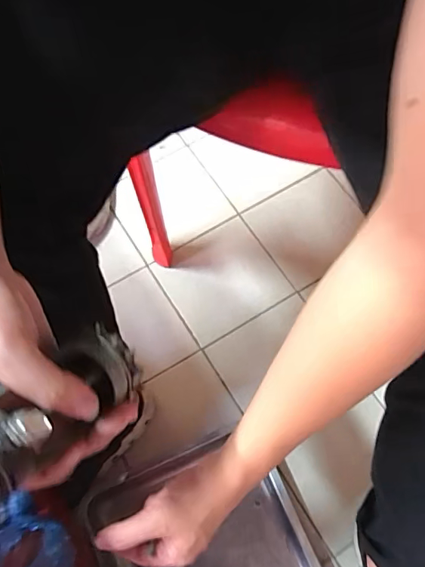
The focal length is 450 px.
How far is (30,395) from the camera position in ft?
0.76

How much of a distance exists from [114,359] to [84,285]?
213mm

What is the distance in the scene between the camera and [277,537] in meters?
0.60

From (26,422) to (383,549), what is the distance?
42.8 cm

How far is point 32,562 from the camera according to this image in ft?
1.64

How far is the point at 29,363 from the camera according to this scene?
229mm

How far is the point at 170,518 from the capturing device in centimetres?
31.7

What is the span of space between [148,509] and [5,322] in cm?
18.4

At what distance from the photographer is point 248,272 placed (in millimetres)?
837

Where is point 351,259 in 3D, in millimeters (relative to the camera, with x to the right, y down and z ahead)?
(79, -12, 249)

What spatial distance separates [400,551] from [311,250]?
0.54 m

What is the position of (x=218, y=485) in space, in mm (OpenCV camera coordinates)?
(4, 153, 316)

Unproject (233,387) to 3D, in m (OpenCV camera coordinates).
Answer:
(0.038, 0.178, 0.732)

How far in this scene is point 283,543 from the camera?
0.60 m

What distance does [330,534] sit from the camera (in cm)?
58.9

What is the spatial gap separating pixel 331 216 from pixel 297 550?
1.889ft

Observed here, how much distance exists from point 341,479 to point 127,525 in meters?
0.42

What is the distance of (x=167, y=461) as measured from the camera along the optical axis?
0.66m

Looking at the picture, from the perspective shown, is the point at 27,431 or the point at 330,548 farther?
the point at 330,548
